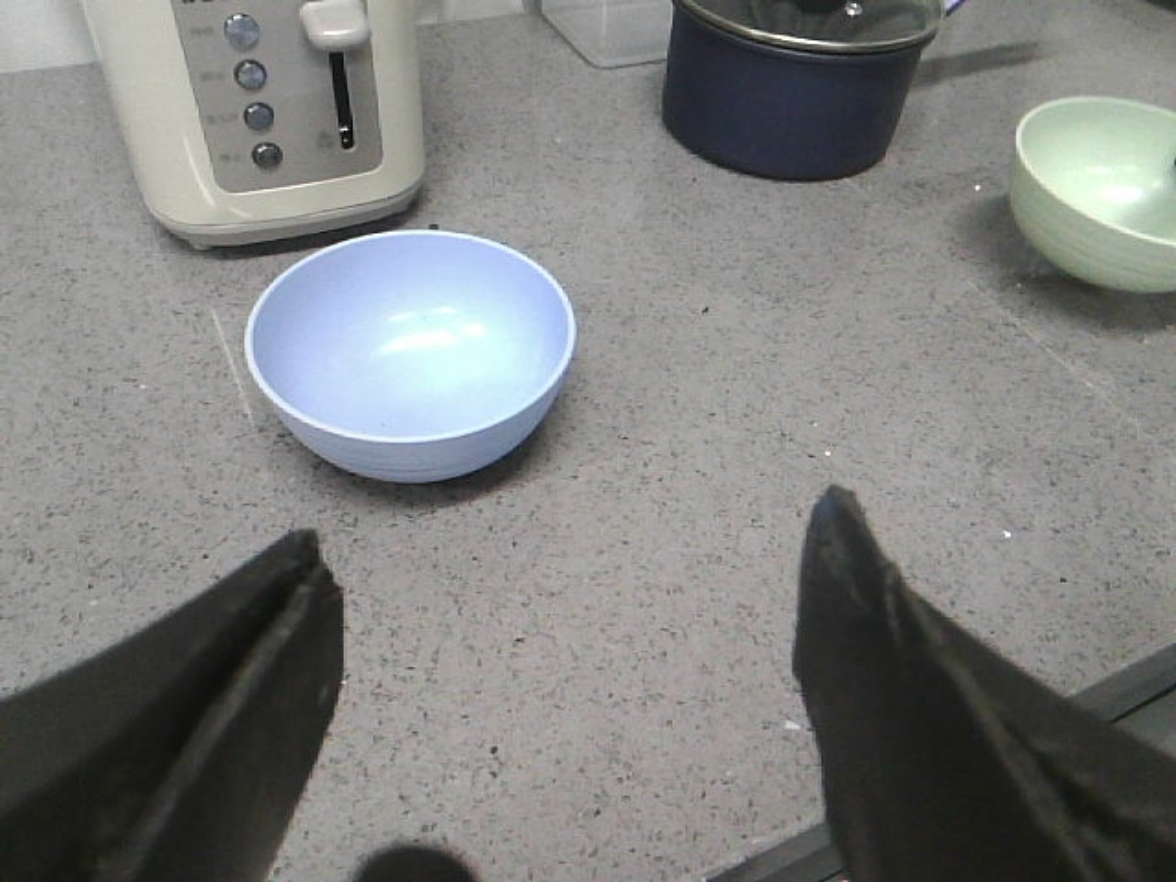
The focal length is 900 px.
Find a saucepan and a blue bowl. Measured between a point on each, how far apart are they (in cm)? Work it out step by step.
Saucepan: pixel (785, 90), depth ≈ 53.8 cm
Blue bowl: pixel (410, 353), depth ≈ 42.6 cm
Gap across the image ≈ 25.7 cm
Depth gap = 53.8 - 42.6 = 11.2 cm
Straight-line distance = √(gap across the image² + depth gap²) = √(25.7² + 11.2²) = 28.0 cm
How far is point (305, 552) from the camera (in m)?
0.10
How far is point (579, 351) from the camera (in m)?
0.46
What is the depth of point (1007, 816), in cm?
7.0
